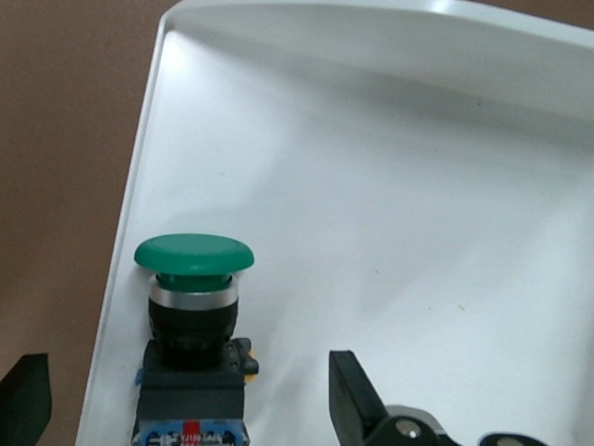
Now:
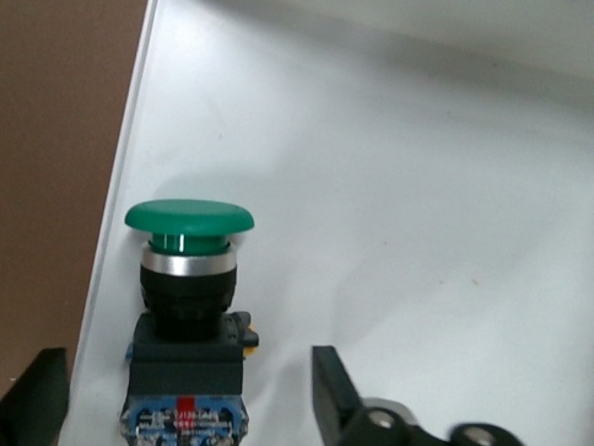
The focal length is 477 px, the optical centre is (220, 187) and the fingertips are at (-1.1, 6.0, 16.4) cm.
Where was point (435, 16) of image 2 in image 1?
[421, 66]
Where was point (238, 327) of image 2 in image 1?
[239, 354]
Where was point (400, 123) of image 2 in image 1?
[390, 160]
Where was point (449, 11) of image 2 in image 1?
[434, 63]
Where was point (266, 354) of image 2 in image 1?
[265, 378]
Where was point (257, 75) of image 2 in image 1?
[256, 116]
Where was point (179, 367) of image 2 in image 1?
[185, 393]
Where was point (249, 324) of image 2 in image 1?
[250, 351]
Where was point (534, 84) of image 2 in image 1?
[515, 124]
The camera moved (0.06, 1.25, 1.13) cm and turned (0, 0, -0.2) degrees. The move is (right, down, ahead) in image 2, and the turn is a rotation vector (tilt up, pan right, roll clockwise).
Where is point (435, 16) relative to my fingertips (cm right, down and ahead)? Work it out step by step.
In image 1: (421, 66)
Lens distortion: small
Without the rotation = (421, 66) rotated by (0, 0, 0.2) degrees = (421, 67)
Disparity in y = 67 - 16 = 51 px
Pixels from centre = 67 - 187 = -120 px
Depth = (focal length * move down - pixels from centre * move ahead) / disparity = (477 * 1.25 - (-120) * 1.13) / 51 = (596.25 - (-135.6)) / 51 = 731.85 / 51 = 14.3 cm
Right of the camera = (x - centre x) * depth / focal length = (435 - 220) * 14.3 / 477 = 6.4 cm
Down from the camera = (y - centre y) * depth / focal length = (16 - 187) * 14.3 / 477 = -5.1 cm
Offset = (right, down, depth) - fingertips = (6.4, -5.1, 14.3) - (-1.1, 6.0, 16.4) = (7.5, -11.1, -2.1) cm
Between the fingers? no
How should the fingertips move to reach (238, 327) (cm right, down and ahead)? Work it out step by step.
In image 1: (239, 354)
Lens distortion: small
Without the rotation = (239, 354) rotated by (0, 0, 0.2) degrees = (238, 354)
Disparity in y = 354 - 327 = 27 px
Pixels from centre = 354 - 187 = 167 px
Depth = (focal length * move down - pixels from centre * move ahead) / disparity = (477 * 1.25 - 167 * 1.13) / 27 = (596.25 - 188.71) / 27 = 407.54 / 27 = 15.1 cm
Right of the camera = (x - centre x) * depth / focal length = (238 - 220) * 15.1 / 477 = 0.6 cm
Down from the camera = (y - centre y) * depth / focal length = (327 - 187) * 15.1 / 477 = 4.4 cm
Offset = (right, down, depth) - fingertips = (0.6, 4.4, 15.1) - (-1.1, 6.0, 16.4) = (1.7, -1.6, -1.3) cm
Between the fingers? maybe
